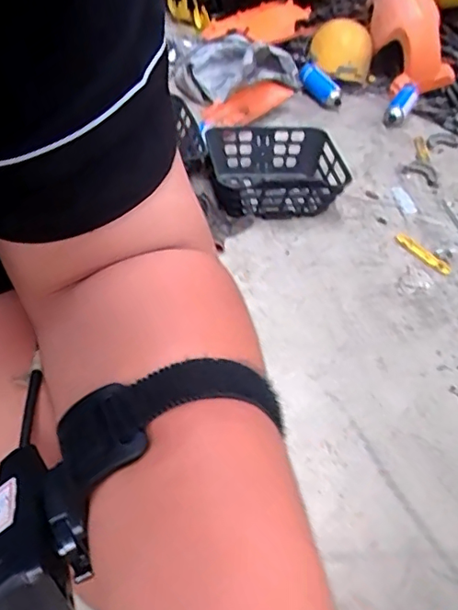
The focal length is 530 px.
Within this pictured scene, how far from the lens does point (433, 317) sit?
1.068m

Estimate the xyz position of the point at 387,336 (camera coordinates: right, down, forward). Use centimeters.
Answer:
(30.9, 6.4, 104.4)

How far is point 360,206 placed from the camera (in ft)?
4.235

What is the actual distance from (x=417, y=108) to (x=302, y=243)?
2.418 ft

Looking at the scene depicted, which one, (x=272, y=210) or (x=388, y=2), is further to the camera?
(x=388, y=2)

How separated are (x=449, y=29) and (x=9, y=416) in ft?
6.014

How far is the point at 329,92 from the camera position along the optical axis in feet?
4.947

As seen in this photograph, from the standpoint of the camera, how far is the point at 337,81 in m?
1.526

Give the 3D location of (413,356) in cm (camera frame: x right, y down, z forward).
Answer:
(34.8, 10.0, 101.0)

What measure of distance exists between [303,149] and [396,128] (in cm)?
38.2

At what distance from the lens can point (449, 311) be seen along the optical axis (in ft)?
3.512

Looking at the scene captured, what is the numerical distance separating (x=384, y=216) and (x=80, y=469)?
116.6cm

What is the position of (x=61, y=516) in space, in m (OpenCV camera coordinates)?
(-0.061, 0.076, 0.184)

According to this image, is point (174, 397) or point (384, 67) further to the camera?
point (384, 67)

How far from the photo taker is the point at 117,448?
17.3 centimetres

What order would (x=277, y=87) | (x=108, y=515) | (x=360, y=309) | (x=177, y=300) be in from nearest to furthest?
(x=108, y=515) < (x=177, y=300) < (x=360, y=309) < (x=277, y=87)

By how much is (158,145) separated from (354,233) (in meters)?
1.007

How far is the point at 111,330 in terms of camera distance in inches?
9.31

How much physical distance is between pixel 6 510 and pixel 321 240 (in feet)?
3.470

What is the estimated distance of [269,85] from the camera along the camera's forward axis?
1526 mm

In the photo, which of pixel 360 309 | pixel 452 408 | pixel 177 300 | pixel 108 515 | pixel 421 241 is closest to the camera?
pixel 108 515

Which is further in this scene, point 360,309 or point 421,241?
point 421,241

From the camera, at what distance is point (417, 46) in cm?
152.4
